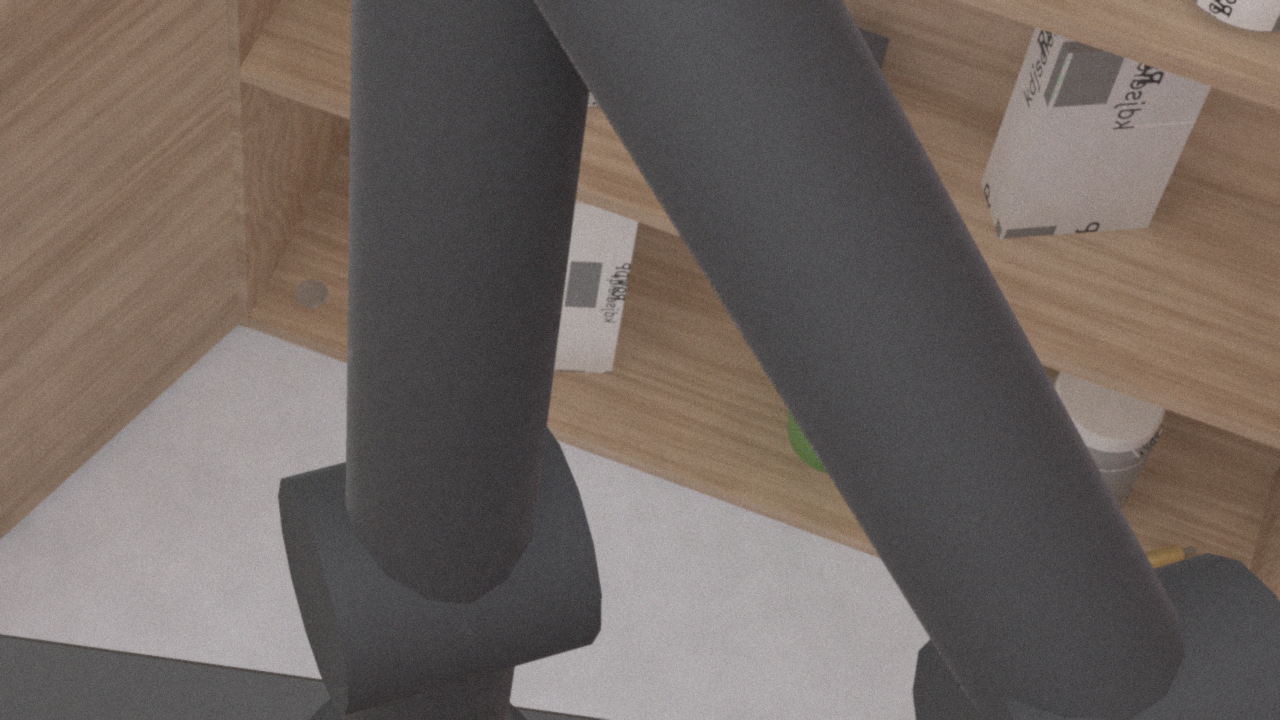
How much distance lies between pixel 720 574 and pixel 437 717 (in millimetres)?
1048

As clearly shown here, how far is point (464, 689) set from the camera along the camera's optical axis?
0.60 meters

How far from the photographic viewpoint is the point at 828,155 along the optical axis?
1.331 feet

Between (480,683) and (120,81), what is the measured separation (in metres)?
0.87

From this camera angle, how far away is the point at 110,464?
1.65 m

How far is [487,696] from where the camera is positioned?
24.17 inches

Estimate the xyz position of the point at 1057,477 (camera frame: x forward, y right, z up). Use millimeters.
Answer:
(448, 73, -21)

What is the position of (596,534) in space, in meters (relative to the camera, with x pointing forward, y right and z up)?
(1.661, -0.028, -0.114)

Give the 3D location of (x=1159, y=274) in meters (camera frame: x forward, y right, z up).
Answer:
(1.487, 0.303, 0.050)

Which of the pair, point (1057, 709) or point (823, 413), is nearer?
point (823, 413)

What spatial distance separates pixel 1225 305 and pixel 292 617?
0.60 m

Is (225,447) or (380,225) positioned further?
(225,447)

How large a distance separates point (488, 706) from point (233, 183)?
1.02 m

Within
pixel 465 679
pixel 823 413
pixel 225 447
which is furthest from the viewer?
pixel 225 447

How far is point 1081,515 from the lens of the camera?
45.3cm

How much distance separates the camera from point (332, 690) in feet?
1.93

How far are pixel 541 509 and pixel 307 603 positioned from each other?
2.51 inches

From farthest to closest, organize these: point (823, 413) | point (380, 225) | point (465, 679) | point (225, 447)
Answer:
point (225, 447) → point (465, 679) → point (380, 225) → point (823, 413)

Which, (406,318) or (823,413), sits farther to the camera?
(406,318)

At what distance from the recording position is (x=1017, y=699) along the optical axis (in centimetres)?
46.9

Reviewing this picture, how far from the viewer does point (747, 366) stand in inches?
68.24

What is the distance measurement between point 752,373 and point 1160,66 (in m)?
0.54

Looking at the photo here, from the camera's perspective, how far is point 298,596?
1.986 ft
